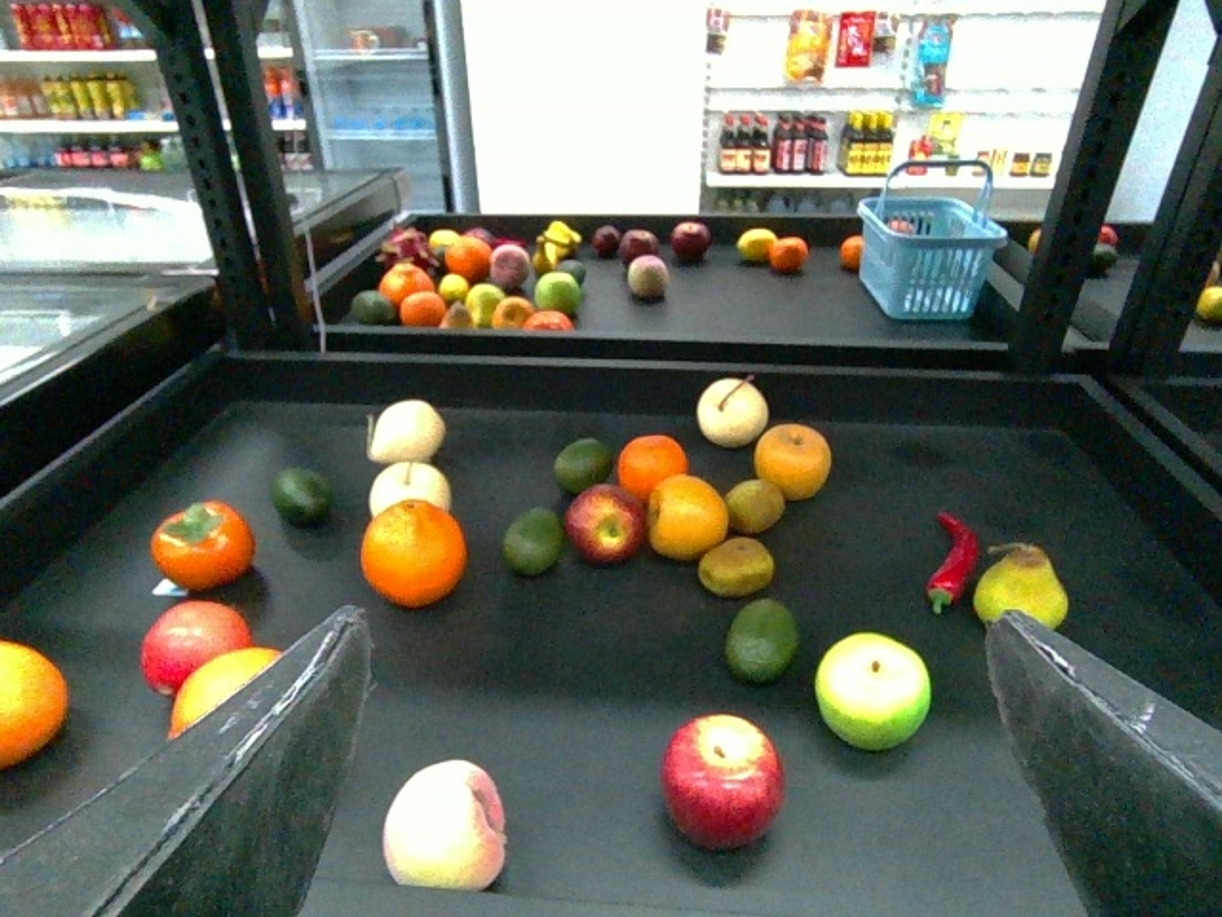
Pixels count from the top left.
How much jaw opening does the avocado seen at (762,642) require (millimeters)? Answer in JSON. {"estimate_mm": 55}
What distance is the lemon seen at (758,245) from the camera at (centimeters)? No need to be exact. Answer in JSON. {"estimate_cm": 167}
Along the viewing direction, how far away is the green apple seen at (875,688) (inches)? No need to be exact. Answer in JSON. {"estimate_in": 22}
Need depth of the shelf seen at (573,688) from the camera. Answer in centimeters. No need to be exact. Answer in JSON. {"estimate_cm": 63}
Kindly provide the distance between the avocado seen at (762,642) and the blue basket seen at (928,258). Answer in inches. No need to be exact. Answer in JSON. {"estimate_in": 38}
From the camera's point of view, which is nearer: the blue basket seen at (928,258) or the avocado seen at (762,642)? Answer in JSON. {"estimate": "avocado"}
